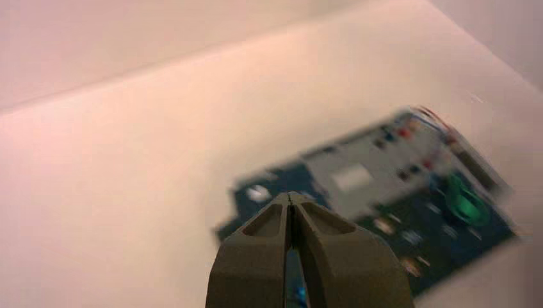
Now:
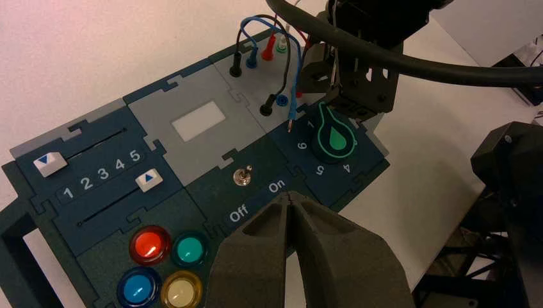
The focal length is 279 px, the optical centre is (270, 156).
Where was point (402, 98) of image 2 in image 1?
[527, 180]
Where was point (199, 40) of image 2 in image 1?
[339, 116]
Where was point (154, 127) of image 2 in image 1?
[322, 179]
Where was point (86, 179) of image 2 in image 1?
hidden
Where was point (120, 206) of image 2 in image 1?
hidden
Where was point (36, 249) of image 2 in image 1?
hidden
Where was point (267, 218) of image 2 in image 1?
on the gripper
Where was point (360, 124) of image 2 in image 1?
[487, 197]
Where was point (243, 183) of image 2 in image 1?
[386, 230]
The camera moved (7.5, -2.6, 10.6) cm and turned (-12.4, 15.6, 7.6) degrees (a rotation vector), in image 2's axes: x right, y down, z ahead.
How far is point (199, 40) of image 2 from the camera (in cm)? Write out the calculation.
In image 1: (339, 116)
Lens distortion: small
Without the rotation = (339, 116) rotated by (12.4, -15.6, -7.6) degrees = (253, 49)
Disparity in x = 253 - 199 = 54 px
Pixels from centre = 253 - 270 = -17 px
Depth = (focal length * move right - pixels from centre * move ahead) / disparity = (279 * 7.5 - (-17) * 10.6) / 54 = (2092.5 - (-180.2)) / 54 = 2272.7 / 54 = 42.1 cm
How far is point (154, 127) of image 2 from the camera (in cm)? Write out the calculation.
In image 1: (322, 179)
Lens distortion: small
Without the rotation = (322, 179) rotated by (12.4, -15.6, -7.6) degrees = (244, 116)
Disparity in x = 244 - 154 = 90 px
Pixels from centre = 244 - 270 = -26 px
Depth = (focal length * move right - pixels from centre * move ahead) / disparity = (279 * 7.5 - (-26) * 10.6) / 90 = (2092.5 - (-275.6)) / 90 = 2368.1 / 90 = 26.3 cm
